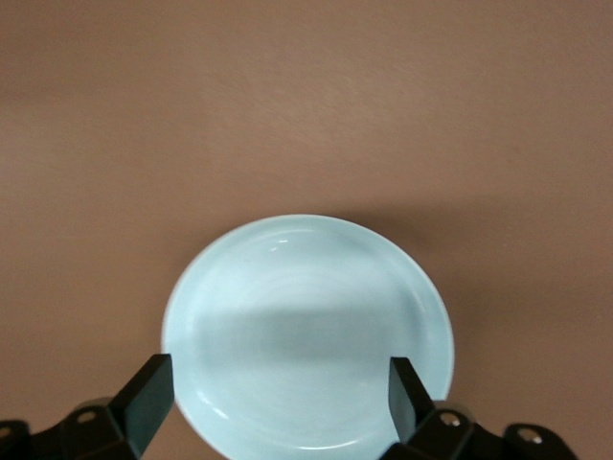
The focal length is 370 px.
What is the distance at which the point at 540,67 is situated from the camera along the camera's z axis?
0.695ft

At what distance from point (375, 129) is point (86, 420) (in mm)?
197

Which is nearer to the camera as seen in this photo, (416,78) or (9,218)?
(416,78)

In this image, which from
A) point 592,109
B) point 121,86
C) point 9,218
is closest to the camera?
point 592,109

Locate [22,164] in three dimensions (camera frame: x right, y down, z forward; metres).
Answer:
(-0.193, -0.045, 0.248)

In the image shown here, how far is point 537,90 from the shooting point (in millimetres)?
214

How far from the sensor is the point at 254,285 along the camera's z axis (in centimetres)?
24.3

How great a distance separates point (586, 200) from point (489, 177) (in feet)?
0.194

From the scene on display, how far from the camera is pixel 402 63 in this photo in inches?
8.58

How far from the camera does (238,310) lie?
247 millimetres

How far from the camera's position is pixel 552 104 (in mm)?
214

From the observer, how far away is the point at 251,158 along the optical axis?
0.769 ft

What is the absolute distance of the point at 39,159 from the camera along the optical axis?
246 millimetres

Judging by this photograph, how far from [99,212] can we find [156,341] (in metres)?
0.098

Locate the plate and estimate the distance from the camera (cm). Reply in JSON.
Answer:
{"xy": [306, 331], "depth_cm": 24.6}

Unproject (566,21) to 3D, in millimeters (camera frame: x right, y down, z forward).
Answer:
(145, -118, 207)

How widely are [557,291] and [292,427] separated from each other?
196 mm

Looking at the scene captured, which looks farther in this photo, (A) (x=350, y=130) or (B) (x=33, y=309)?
(B) (x=33, y=309)
